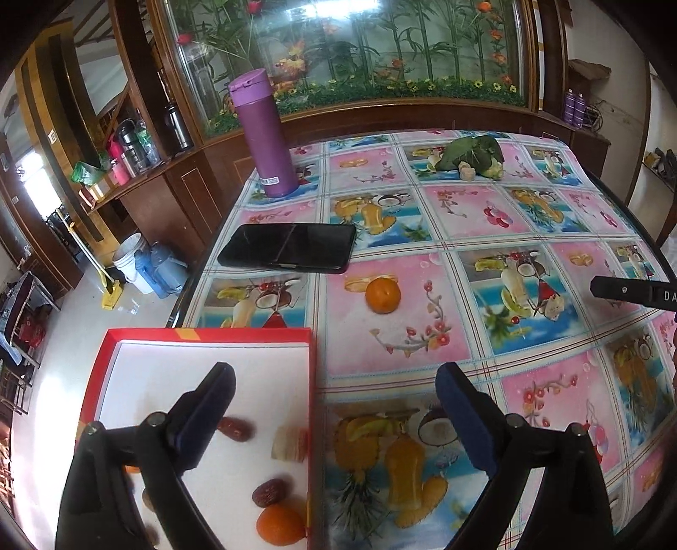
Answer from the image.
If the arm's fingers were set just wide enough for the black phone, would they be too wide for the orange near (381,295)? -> yes
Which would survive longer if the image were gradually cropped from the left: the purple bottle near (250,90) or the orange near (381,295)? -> the orange
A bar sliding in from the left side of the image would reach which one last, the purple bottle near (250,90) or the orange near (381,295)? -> the orange
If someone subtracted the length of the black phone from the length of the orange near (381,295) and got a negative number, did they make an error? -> no
